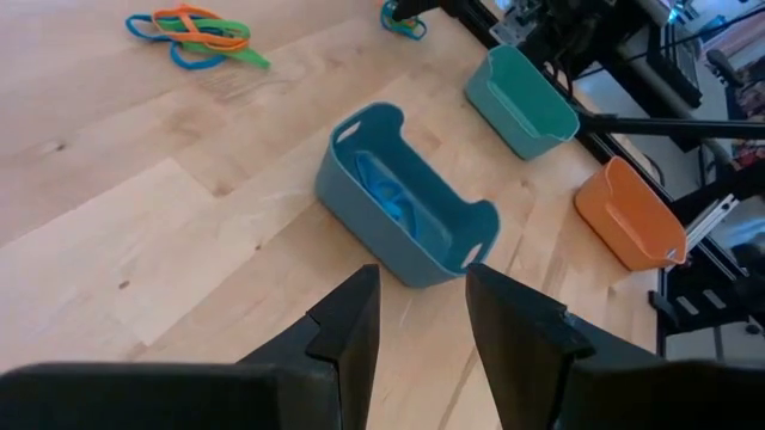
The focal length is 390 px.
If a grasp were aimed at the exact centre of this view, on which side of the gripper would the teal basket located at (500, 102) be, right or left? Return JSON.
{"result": "right"}
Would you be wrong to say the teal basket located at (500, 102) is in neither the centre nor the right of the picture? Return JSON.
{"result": "yes"}
